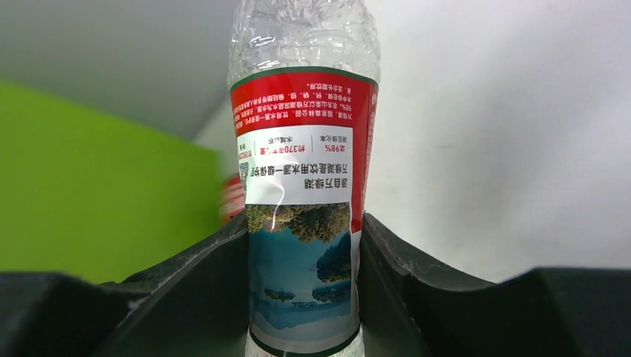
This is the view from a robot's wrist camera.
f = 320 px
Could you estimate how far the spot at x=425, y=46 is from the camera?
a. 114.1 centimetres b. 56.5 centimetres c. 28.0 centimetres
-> c. 28.0 centimetres
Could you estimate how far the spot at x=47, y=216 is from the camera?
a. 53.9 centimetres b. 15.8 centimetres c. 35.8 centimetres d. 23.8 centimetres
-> d. 23.8 centimetres
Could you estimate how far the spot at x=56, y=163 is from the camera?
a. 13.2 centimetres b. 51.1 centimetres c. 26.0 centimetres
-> c. 26.0 centimetres
